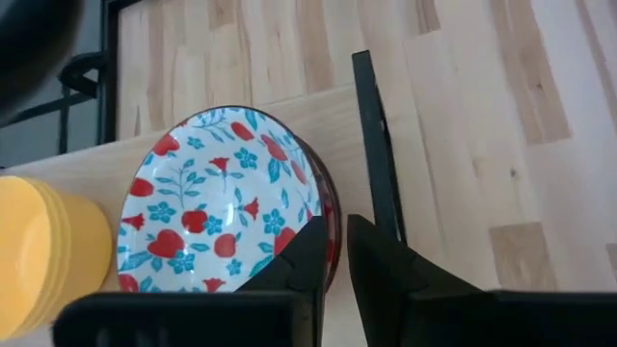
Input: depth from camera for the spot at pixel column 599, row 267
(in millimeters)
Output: 272 millimeters.
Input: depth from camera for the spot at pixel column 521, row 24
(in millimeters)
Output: 327 millimeters.
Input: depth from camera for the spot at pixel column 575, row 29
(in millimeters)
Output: 310 millimeters.
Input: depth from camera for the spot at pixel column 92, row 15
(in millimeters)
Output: 545 millimeters.
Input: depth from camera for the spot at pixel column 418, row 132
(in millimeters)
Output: 343 millimeters.
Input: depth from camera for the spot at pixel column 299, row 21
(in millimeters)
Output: 419 millimeters.
